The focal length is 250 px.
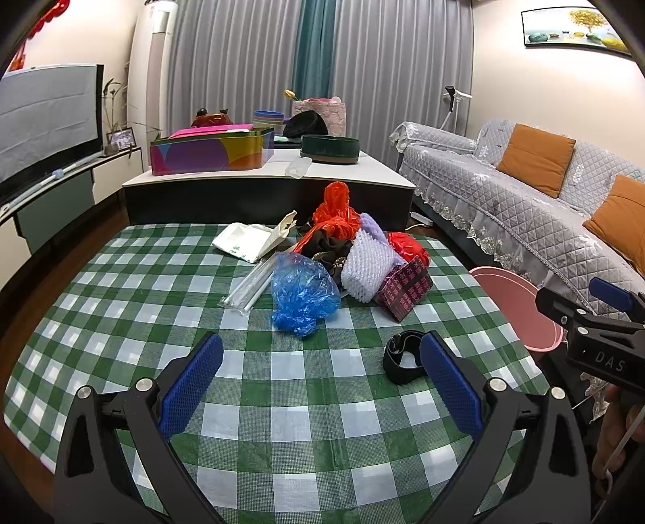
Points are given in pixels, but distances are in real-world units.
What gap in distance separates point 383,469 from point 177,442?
16.4 centimetres

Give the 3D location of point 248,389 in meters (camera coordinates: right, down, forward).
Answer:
(-0.066, 0.112, 0.192)

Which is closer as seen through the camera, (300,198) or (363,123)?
(300,198)

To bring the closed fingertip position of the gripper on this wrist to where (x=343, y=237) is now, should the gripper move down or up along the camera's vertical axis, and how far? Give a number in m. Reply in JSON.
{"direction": "up", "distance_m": 0.071}

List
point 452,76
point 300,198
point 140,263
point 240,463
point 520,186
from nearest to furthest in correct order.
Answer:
point 240,463
point 140,263
point 300,198
point 520,186
point 452,76

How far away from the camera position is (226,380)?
0.20 metres

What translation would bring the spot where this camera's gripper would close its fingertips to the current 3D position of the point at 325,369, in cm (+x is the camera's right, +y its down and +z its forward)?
(0.3, 6.6, 8.9)

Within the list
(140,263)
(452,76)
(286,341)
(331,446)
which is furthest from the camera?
(452,76)

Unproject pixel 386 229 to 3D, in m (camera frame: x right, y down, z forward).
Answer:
(0.127, -0.067, 0.478)

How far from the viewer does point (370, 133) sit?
80.68 inches

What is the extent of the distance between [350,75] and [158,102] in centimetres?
164.9

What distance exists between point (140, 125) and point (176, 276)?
1.87m

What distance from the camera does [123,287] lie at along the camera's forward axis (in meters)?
0.27

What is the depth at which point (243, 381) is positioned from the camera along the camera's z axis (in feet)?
0.65

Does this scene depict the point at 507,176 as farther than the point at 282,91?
No

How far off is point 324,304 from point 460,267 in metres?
0.28

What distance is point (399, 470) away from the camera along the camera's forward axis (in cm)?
13.5

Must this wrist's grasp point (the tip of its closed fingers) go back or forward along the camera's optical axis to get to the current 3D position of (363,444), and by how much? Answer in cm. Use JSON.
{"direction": "forward", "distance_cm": 2.6}

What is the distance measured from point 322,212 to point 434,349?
0.31m

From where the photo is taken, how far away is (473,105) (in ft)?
5.77

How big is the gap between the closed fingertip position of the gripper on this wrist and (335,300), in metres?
0.13

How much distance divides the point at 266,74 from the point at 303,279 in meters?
2.22

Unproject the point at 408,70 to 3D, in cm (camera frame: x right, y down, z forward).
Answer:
(80.2, -179.7, 170.0)

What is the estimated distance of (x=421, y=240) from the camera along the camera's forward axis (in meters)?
0.47

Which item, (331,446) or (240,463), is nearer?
(240,463)

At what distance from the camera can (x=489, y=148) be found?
146.4 cm

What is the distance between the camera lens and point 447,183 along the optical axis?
1.11 m
